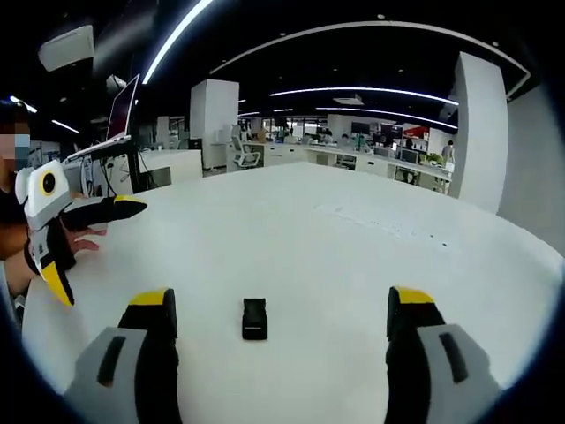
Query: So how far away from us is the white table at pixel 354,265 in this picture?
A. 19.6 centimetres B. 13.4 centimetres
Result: A.
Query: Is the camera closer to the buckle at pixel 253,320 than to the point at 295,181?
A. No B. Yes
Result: B.
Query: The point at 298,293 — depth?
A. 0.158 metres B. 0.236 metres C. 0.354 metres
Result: A.
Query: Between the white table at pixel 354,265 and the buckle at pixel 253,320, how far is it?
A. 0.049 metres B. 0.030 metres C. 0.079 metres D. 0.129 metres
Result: D.
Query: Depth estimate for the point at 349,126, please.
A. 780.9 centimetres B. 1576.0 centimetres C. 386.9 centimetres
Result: C.
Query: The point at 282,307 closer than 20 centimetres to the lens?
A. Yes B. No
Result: A.
